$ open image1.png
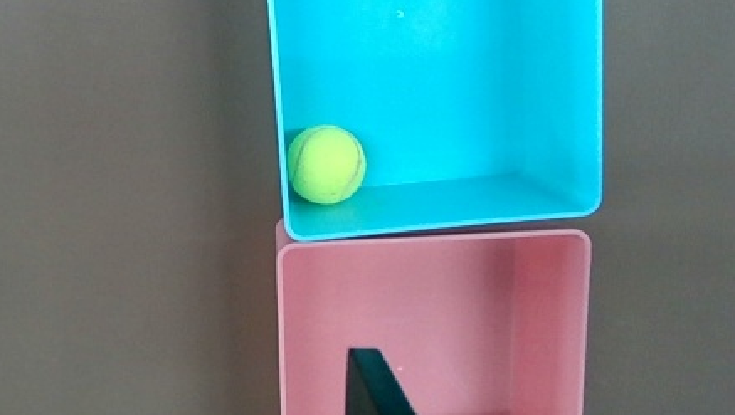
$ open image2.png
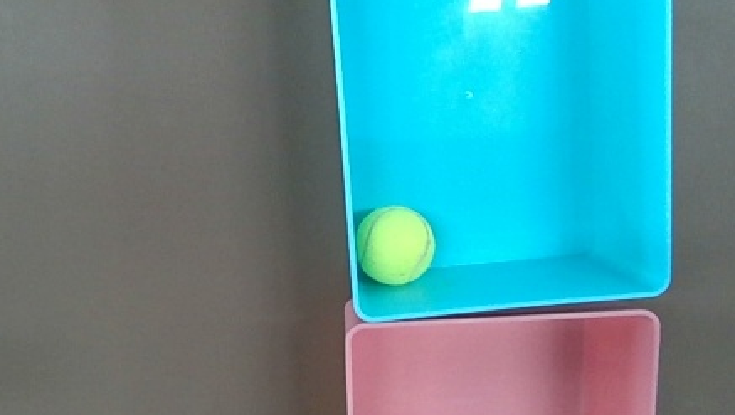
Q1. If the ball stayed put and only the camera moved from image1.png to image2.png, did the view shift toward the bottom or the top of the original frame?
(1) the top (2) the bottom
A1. (1)

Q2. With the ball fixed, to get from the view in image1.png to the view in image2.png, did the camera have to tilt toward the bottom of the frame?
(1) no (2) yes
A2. (1)

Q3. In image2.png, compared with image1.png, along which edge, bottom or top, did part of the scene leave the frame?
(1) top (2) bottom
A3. (2)

